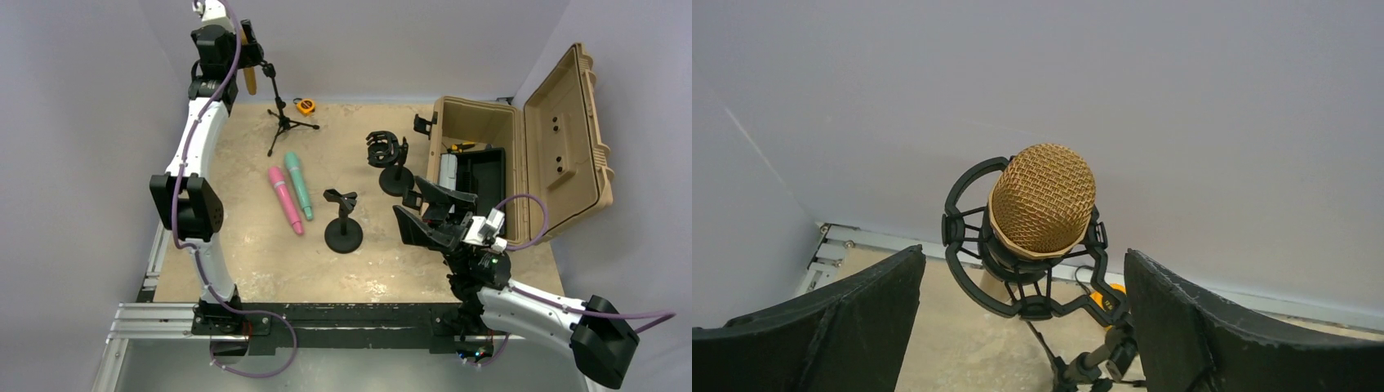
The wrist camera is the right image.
> camera-to-spot at pixel (864, 226) minus camera-to-spot at pixel (1355, 51), in inches?
11.2 in.
> Give me the depth of the black shock mount @ (964, 274). Answer in inches.
7.2 in.
> quick q: the spot at pixel (1217, 275) farther from cam than the spot at pixel (1082, 150)? Answer yes or no.
Yes.
> Camera distance of the spot at pixel (1353, 114), in inches?
10.0 in.
> Could you work out the distance between the spot at pixel (1172, 140) and the black shock mount @ (964, 274), in inches?
8.3 in.
